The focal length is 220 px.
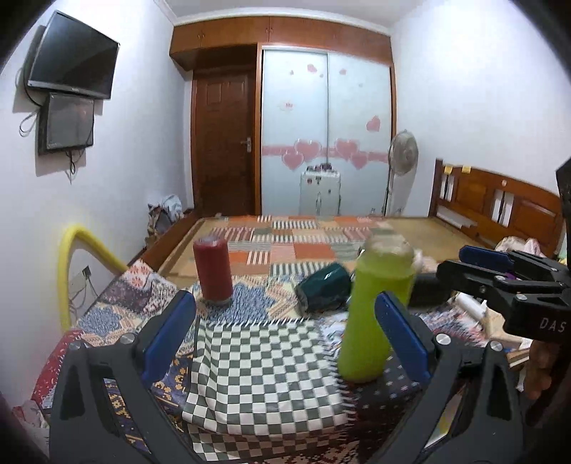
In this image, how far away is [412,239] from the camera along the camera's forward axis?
3.849ft

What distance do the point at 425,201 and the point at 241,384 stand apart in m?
2.099

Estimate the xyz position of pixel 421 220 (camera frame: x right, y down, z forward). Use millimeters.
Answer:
(1115, -74, 1562)

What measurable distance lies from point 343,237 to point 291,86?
5.631 feet

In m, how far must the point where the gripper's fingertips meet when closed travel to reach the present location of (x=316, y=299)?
0.235

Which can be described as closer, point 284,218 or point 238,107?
point 284,218

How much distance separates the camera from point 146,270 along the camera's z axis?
0.648m

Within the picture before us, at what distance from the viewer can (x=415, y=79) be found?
5.000ft

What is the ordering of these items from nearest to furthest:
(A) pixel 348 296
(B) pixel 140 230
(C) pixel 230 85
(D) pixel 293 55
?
1. (A) pixel 348 296
2. (B) pixel 140 230
3. (D) pixel 293 55
4. (C) pixel 230 85

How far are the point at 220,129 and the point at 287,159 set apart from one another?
109.2cm

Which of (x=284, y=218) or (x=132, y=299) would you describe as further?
(x=284, y=218)

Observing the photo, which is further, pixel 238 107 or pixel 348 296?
pixel 238 107

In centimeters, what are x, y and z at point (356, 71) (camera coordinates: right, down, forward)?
(77.6, -175.0, 186.6)

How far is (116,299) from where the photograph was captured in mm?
450

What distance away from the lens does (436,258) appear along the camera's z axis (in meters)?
0.925

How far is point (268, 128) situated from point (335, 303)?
209.2cm

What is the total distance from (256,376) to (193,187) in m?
2.921

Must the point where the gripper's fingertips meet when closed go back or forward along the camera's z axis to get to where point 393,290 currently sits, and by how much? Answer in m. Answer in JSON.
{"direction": "forward", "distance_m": 0.040}

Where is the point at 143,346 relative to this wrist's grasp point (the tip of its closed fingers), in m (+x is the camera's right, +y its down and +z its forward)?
(-0.055, 0.011, -0.067)

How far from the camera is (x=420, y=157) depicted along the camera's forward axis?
175.1 centimetres

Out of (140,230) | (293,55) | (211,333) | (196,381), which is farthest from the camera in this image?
(293,55)

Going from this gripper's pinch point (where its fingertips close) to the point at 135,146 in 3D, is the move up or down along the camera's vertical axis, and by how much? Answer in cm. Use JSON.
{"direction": "up", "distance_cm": 72.7}

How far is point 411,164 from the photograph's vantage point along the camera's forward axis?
5.791 ft

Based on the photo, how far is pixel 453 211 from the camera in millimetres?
1346

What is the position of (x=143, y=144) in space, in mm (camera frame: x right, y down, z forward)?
(-1265, -752, 1536)

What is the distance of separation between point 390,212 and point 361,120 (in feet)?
3.632

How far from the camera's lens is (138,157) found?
4.877ft
